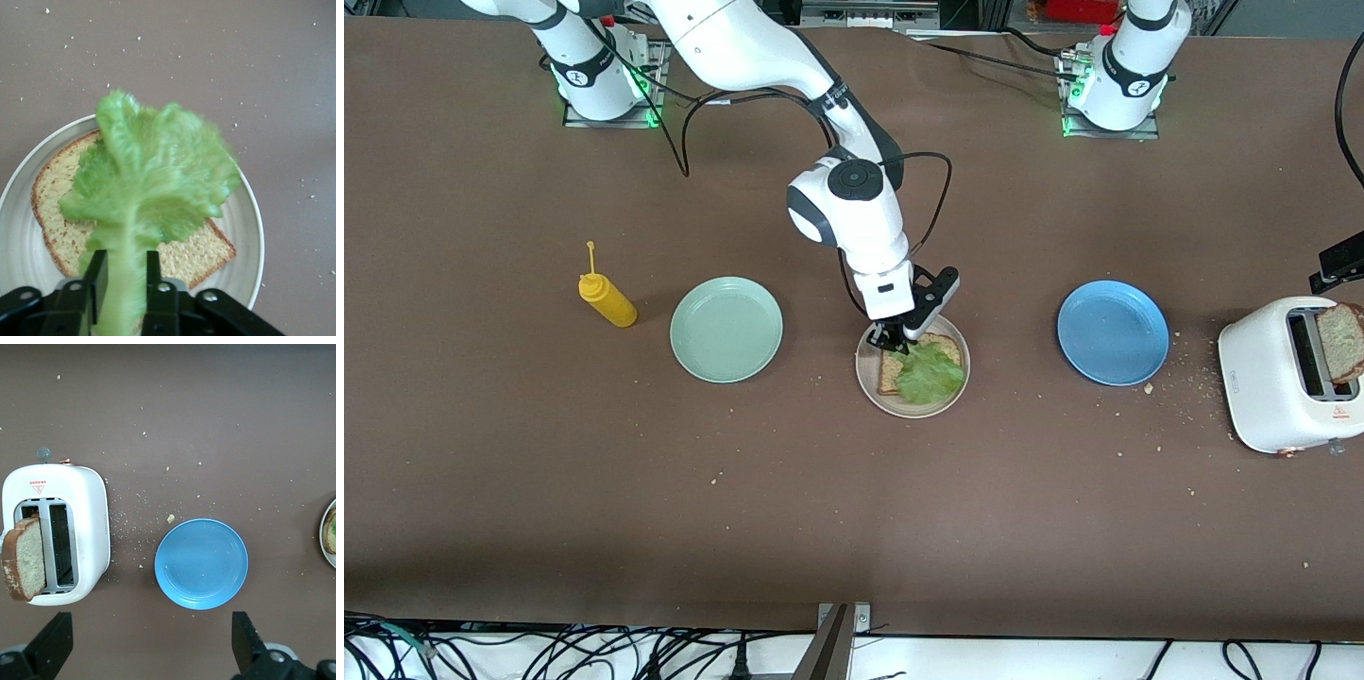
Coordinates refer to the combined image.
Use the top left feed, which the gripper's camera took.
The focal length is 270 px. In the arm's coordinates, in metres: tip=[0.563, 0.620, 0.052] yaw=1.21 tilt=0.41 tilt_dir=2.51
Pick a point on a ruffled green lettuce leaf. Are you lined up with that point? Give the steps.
Ruffled green lettuce leaf: pixel (151, 181)
Spot straight below the gripper: (128, 267)
Error right in the image: about 0.015 m
Error up in the image: about 0.053 m
Image right, in the arm's axes = (cos(yaw), sin(yaw)) = (cos(1.21), sin(1.21)) = (0.353, 0.936)
Image up, in the arm's axes = (-sin(yaw), cos(yaw)) = (-0.936, 0.353)
Move = error right * image right + error up * image up = 0.015 * (0.353, 0.936) + 0.053 * (-0.936, 0.353) = (-0.044, 0.033) m
New position = tip + move = (0.563, 0.620) + (-0.044, 0.033) = (0.519, 0.653) m
Distance to move = sqrt((-0.044)^2 + 0.033^2) = 0.055 m
Lined up (within 0.02 m)? 0.055 >= 0.02, so no
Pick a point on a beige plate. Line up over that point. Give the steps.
Beige plate: pixel (15, 237)
Spot straight below the gripper: (128, 267)
Error right in the image: about -0.079 m
Error up in the image: about 0.019 m
Image right, in the arm's axes = (cos(yaw), sin(yaw)) = (cos(1.21), sin(1.21)) = (0.353, 0.936)
Image up, in the arm's axes = (-sin(yaw), cos(yaw)) = (-0.936, 0.353)
Move = error right * image right + error up * image up = -0.079 * (0.353, 0.936) + 0.019 * (-0.936, 0.353) = (-0.046, -0.067) m
New position = tip + move = (0.563, 0.620) + (-0.046, -0.067) = (0.517, 0.553) m
Distance to move = sqrt((-0.046)^2 + (-0.067)^2) = 0.081 m
Lined up already (within 0.02 m)? 0.081 >= 0.02, so no
